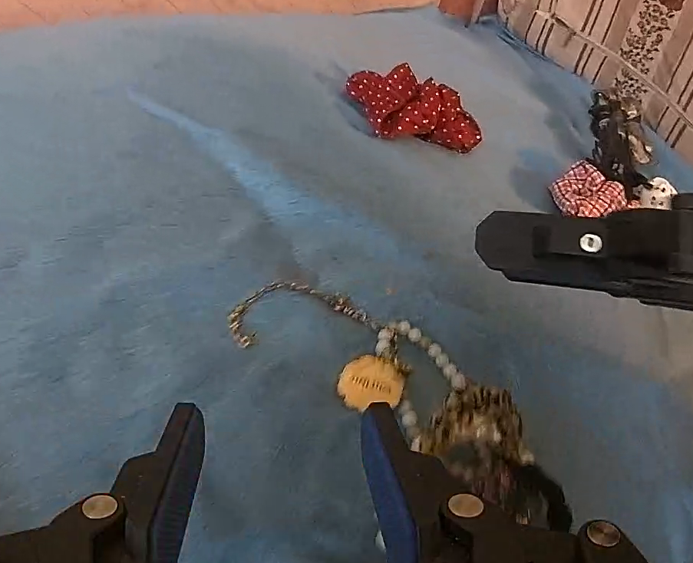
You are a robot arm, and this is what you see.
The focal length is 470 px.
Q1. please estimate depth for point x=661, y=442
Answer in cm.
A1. Approximately 20.1 centimeters.

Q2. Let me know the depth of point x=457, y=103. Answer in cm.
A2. Depth: 33.1 centimeters.

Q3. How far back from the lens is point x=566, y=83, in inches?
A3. It's 22.3 inches away.

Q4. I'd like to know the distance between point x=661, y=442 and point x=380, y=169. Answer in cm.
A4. roughly 23.0 centimeters

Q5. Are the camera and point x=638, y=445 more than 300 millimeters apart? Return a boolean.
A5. False

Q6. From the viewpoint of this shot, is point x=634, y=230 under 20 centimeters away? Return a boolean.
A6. True

